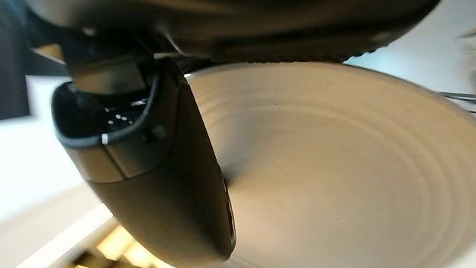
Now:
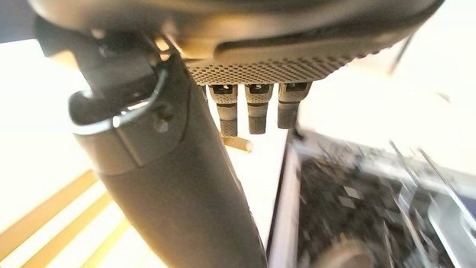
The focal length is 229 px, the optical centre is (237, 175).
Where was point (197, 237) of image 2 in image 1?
moved
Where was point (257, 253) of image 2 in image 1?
on the gripper
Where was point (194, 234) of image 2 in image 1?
moved
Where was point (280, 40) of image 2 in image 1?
on the gripper
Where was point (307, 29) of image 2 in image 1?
on the gripper
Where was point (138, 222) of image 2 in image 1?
on the gripper
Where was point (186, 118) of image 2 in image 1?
on the gripper
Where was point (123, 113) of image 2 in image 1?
moved
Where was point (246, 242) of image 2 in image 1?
on the gripper
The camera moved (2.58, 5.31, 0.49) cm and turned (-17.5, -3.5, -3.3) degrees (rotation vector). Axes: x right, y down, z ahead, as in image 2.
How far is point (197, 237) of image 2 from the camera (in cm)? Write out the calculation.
In image 1: it moved, so can't triangulate
Depth ~ 6.8 cm
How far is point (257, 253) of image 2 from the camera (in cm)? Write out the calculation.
In image 1: it moves with the camera, so can't triangulate
Depth ~ 9.0 cm
